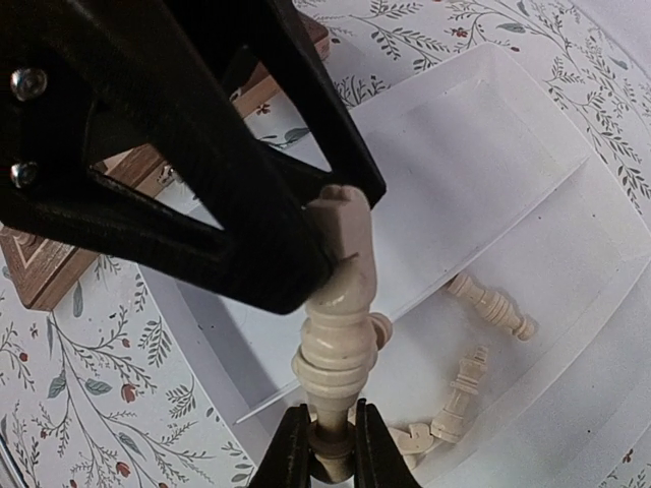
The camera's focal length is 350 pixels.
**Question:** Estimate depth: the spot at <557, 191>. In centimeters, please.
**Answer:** 20 centimeters

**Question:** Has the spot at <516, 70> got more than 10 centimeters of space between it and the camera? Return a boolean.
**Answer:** true

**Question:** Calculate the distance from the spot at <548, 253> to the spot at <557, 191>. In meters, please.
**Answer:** 0.05 meters

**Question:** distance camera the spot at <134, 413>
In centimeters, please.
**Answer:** 18 centimeters

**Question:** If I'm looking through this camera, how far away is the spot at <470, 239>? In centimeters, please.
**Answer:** 20 centimeters

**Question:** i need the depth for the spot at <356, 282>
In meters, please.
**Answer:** 0.07 meters

